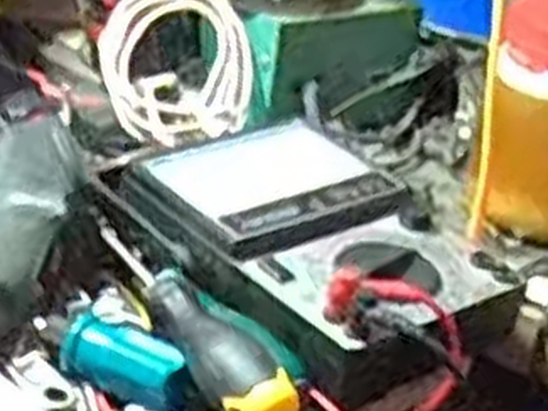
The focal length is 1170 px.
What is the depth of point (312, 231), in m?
0.521
